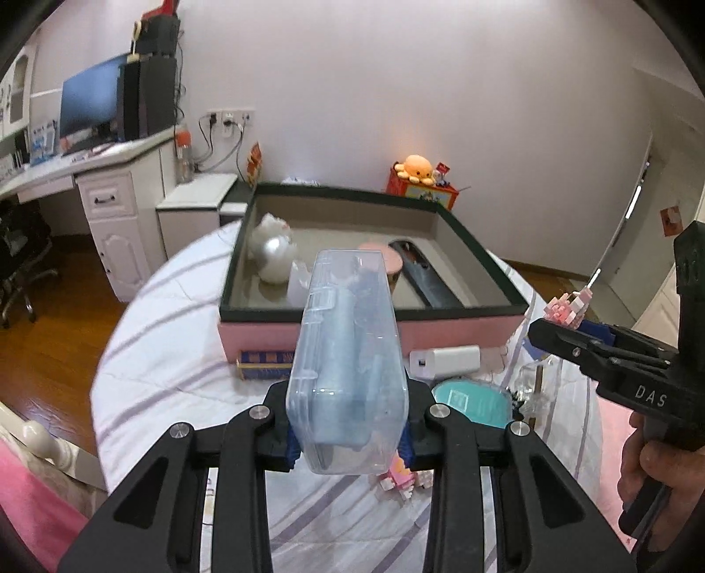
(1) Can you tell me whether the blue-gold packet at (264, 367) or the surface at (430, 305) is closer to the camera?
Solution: blue-gold packet at (264, 367)
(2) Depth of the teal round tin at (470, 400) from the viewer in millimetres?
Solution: 177
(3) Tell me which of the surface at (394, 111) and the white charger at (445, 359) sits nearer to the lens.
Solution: white charger at (445, 359)
